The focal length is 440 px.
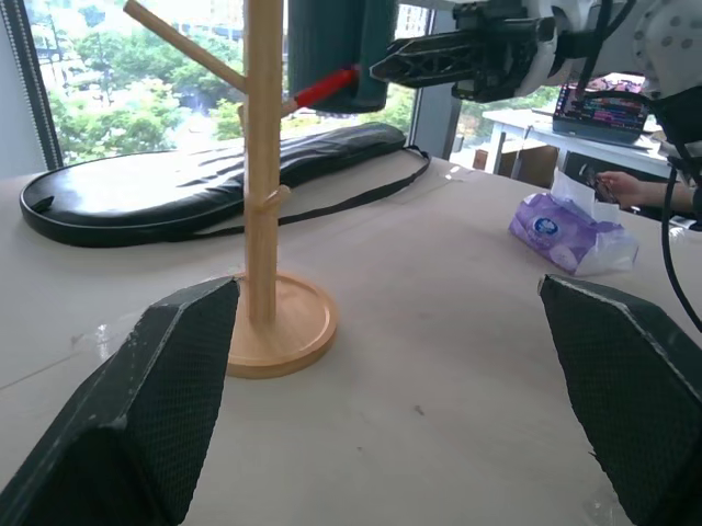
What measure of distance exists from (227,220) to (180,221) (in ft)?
0.174

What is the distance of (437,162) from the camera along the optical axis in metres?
0.820

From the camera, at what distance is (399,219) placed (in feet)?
1.809

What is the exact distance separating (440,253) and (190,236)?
0.878ft

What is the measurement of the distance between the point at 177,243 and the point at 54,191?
0.502ft

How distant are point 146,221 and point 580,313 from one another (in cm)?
42.5

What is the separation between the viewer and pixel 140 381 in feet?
0.197

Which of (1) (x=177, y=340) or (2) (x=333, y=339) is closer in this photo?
(1) (x=177, y=340)

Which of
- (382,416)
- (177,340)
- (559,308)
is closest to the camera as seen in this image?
(177,340)

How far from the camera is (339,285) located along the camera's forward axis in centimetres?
40.3

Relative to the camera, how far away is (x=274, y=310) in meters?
0.326

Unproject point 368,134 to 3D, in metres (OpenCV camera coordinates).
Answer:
(0.029, -0.227, 0.750)

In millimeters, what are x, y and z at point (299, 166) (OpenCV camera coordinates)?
(-68, -132, 579)

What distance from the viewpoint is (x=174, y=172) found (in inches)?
20.83

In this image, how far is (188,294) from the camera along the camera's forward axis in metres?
0.082

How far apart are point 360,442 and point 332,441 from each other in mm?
16

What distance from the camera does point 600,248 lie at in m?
0.444

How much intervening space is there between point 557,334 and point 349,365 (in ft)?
0.750

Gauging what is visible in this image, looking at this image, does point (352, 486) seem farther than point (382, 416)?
No

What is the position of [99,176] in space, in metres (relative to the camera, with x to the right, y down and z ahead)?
(-0.297, -0.104, 0.505)

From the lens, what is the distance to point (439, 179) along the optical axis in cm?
73.2

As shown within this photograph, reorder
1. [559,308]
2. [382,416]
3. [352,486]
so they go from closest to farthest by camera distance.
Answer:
1. [559,308]
2. [352,486]
3. [382,416]

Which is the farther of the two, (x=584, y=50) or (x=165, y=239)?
(x=165, y=239)
